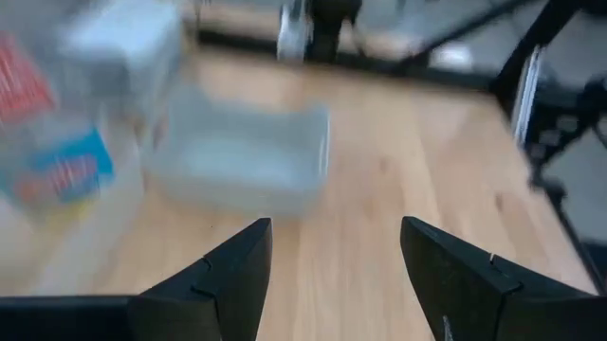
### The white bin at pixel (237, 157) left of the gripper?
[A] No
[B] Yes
B

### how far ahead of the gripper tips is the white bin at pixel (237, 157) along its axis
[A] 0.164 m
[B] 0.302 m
B

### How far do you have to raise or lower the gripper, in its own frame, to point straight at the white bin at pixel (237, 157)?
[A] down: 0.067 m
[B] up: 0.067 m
A

